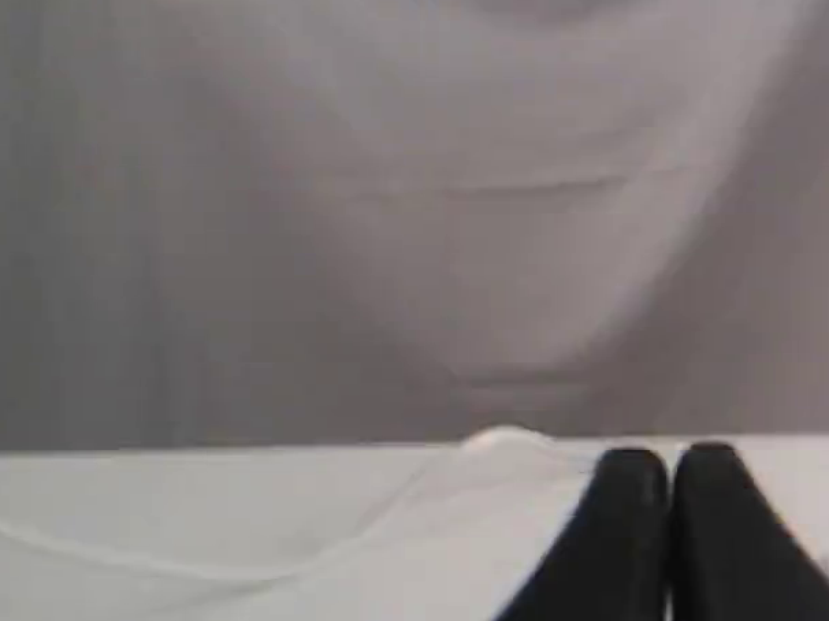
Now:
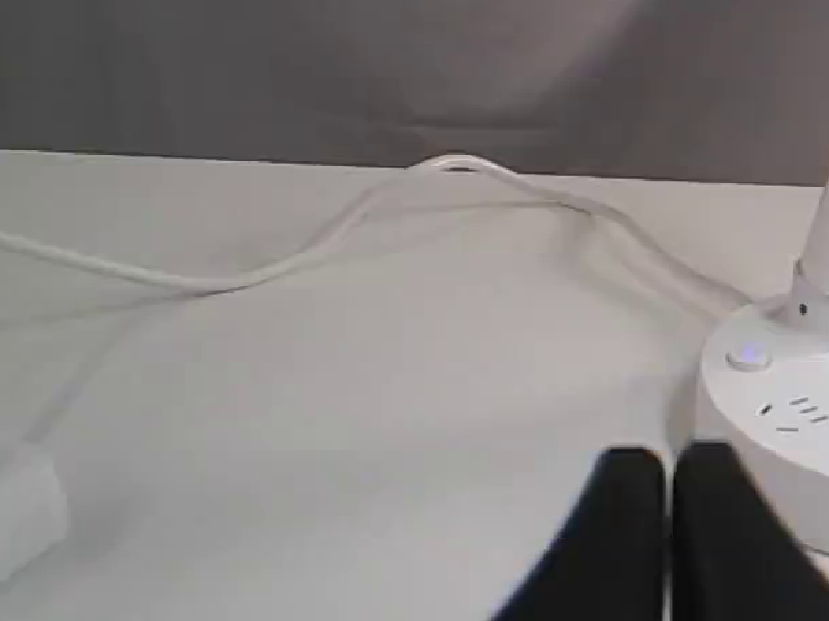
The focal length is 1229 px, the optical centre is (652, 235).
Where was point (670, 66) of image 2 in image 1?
[705, 317]
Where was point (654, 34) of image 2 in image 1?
[687, 288]
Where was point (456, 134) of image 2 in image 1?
[499, 399]
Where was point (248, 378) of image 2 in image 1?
out of view
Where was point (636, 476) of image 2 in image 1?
on the gripper
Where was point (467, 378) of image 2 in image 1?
out of view
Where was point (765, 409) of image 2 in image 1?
out of view
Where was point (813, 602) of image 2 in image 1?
on the gripper
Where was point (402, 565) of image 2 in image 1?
out of view
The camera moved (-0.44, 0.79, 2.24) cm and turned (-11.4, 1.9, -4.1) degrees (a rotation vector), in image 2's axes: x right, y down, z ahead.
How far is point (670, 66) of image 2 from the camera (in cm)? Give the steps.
In image 1: (705, 317)
Lens distortion: small
Corrected for the turn = (705, 317) rotated by (11.4, -1.9, 4.1) degrees = (667, 74)
Shift in y = 74 − 66 = 8 px, too small to triangulate
Depth by eye ≈ 149.5 cm
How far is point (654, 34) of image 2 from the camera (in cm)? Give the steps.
In image 1: (687, 288)
Lens distortion: small
Corrected for the turn = (687, 288) rotated by (11.4, -1.9, 4.1) degrees = (651, 43)
Shift in y = 43 − 34 = 9 px, too small to triangulate
Depth by eye ≈ 148.5 cm
